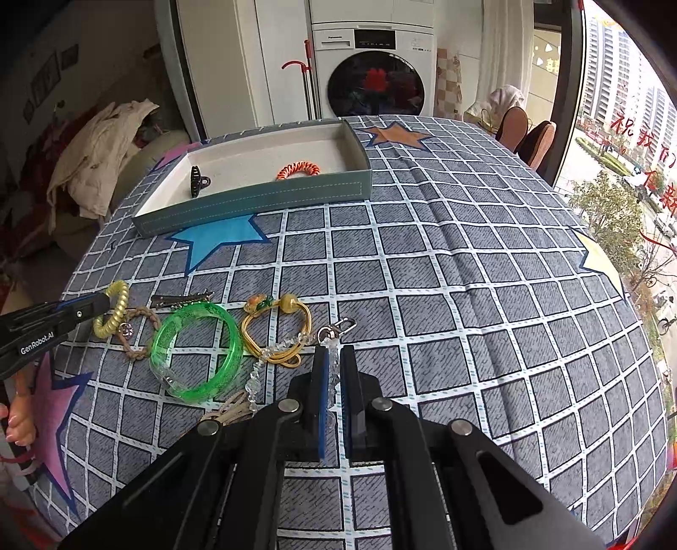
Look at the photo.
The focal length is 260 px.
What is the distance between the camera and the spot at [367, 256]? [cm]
about 21.5 centimeters
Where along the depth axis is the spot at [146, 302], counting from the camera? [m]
about 0.201 meters
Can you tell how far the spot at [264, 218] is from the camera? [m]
about 0.260 meters
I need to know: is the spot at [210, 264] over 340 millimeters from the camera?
nope
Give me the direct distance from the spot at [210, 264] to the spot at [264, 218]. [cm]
about 7.5 centimeters
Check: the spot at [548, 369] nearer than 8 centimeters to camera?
nope
